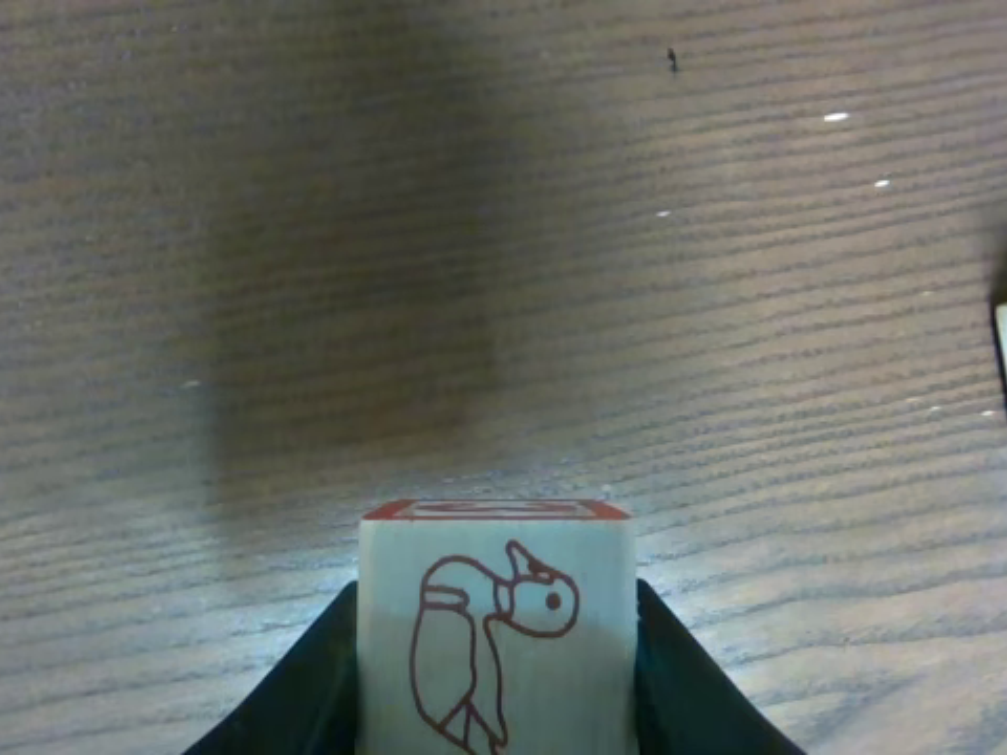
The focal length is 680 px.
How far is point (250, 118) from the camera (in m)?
0.132
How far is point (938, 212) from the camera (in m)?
0.152
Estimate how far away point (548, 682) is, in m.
0.074
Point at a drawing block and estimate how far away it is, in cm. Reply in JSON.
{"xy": [498, 577], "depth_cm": 7.6}
